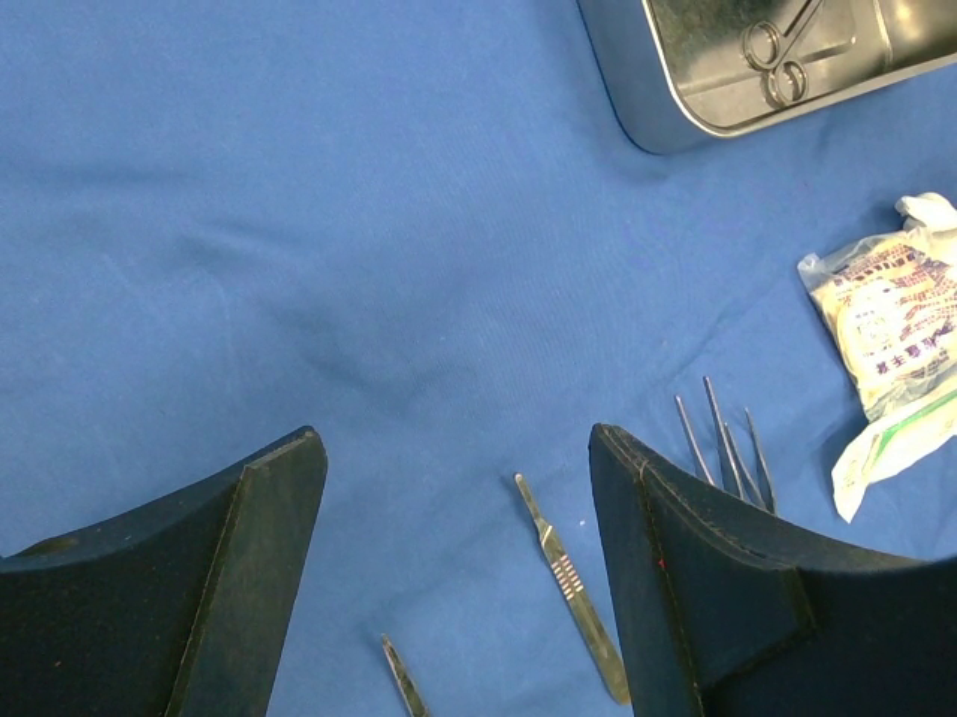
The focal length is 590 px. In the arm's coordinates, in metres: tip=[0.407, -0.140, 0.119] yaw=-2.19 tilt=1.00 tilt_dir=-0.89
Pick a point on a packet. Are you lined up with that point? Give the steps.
Packet: at (882, 292)
Where the gripper would land if lowered vertically: (374, 427)
Gap right in the picture ≈ 0.267 m
Gap up in the picture ≈ 0.067 m
Picture right, in the arm's axes = (cos(yaw), sin(yaw)) = (cos(-2.19), sin(-2.19)) = (-0.580, -0.814)
Picture up, in the arm's axes = (-sin(yaw), cos(yaw)) = (0.814, -0.580)
Move = gap right · picture right + gap up · picture up = 0.267 · (-0.580, -0.814) + 0.067 · (0.814, -0.580) = (-0.100, -0.256) m
Target = tip + move = (0.407, -0.140) + (-0.100, -0.256) = (0.307, -0.396) m
Distance to move = √((-0.100)² + (-0.256)²) = 0.275 m
Lined up (within 0.02 m)? 0.275 ≥ 0.02, so no
